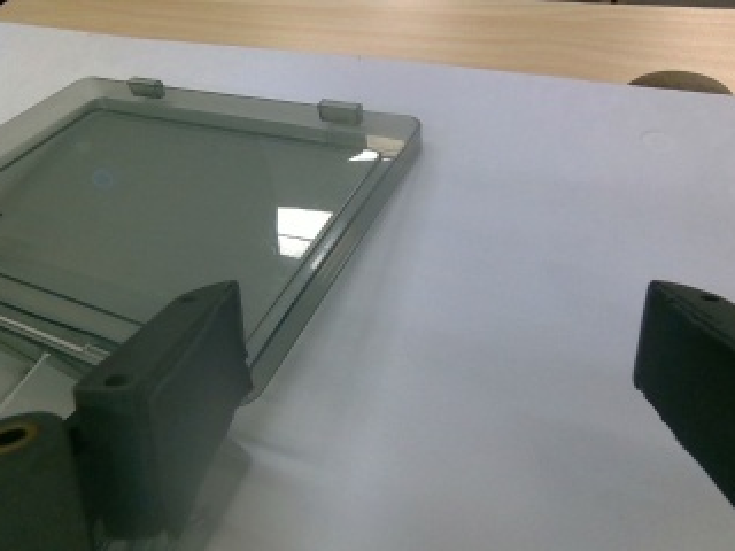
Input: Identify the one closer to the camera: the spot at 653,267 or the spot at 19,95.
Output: The spot at 653,267 is nearer.
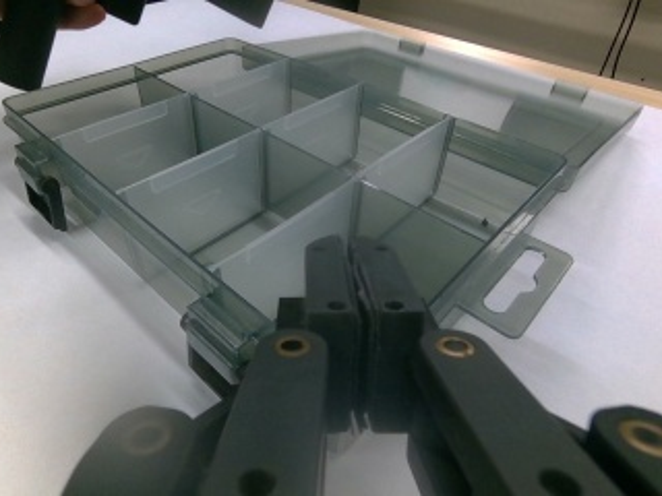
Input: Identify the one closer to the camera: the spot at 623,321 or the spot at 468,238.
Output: The spot at 468,238 is nearer.
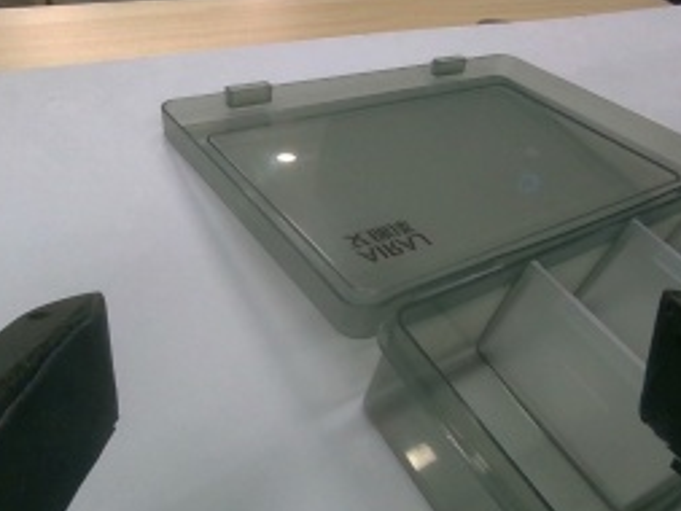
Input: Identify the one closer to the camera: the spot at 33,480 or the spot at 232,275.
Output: The spot at 33,480 is nearer.
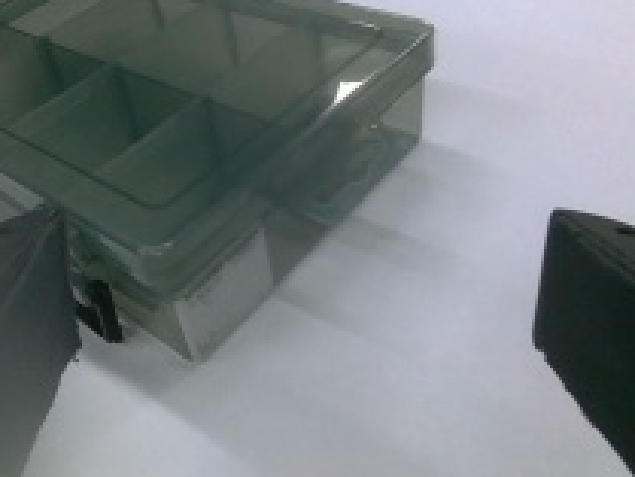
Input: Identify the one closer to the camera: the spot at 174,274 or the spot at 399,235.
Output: The spot at 174,274 is nearer.
